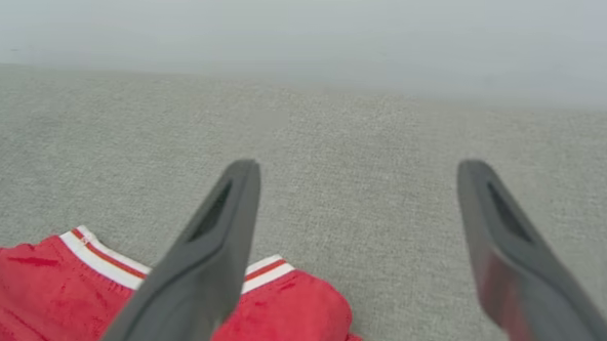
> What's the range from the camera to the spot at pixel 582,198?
11.9 inches.
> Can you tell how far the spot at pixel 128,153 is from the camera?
The depth is 15.6 inches.
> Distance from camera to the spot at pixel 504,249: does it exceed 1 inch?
Yes.
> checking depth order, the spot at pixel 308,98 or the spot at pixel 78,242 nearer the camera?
Closer: the spot at pixel 78,242
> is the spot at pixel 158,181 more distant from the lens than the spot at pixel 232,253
Yes.
